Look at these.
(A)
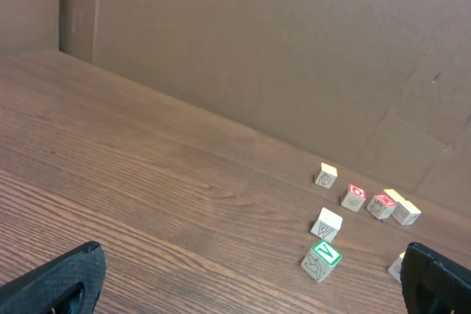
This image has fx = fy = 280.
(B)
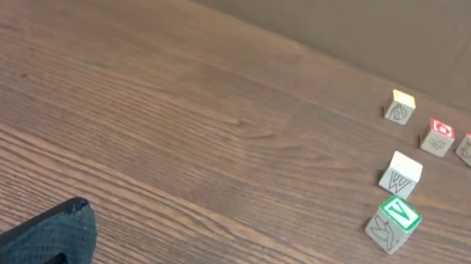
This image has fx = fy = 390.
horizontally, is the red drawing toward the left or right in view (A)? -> Right
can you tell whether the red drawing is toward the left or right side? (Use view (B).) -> Right
